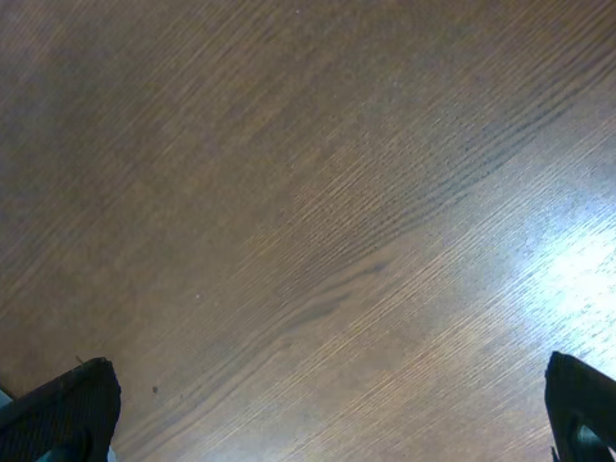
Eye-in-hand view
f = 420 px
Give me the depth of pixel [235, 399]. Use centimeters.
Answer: 33.8 cm.
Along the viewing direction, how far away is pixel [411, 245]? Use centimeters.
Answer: 30.4 cm.
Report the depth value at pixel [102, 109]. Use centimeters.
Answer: 30.3 cm.
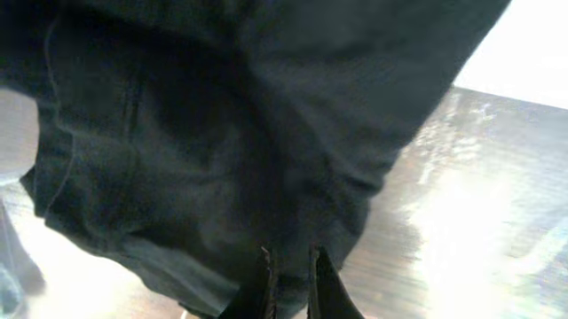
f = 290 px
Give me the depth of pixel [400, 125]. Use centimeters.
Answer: 12.1 cm.
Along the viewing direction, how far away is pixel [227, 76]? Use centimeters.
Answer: 12.8 cm.
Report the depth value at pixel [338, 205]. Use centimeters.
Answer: 13.6 cm.
